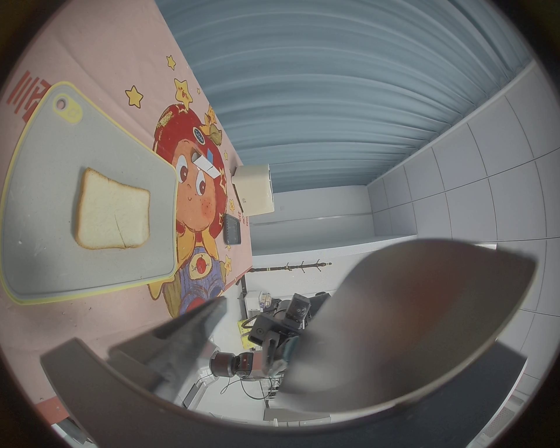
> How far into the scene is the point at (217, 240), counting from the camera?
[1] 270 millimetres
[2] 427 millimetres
2
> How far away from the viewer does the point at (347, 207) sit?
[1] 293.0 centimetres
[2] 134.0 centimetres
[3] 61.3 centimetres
1
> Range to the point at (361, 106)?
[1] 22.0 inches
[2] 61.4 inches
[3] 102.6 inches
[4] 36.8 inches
4
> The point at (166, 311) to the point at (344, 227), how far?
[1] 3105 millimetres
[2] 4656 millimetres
1
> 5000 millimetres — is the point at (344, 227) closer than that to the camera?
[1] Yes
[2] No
1
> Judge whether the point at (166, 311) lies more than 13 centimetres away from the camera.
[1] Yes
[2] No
1
